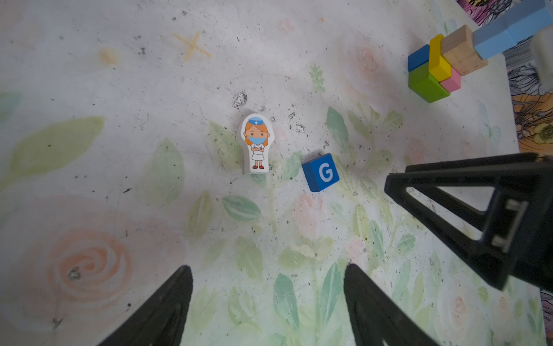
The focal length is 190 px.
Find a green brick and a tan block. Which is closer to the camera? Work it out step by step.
Green brick: pixel (425, 85), depth ≈ 30.9 cm
Tan block: pixel (459, 53), depth ≈ 27.6 cm
Depths: 27.6 < 30.9
Closer: tan block
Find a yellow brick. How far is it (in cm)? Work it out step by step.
Location: (438, 65)
Endpoints: (432, 38), (443, 80)
Span in the image = sqrt((443 - 432)^2 + (80 - 38)^2) = 43 px
Physical span ≈ 6.5 cm
Depth = focal length * physical span / span in the image = 190 * 6.5 / 43 = 28.7 cm
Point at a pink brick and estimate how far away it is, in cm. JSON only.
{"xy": [452, 83], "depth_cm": 29.7}
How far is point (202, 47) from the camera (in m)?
0.178
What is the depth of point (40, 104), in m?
0.125
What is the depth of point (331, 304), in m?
0.196
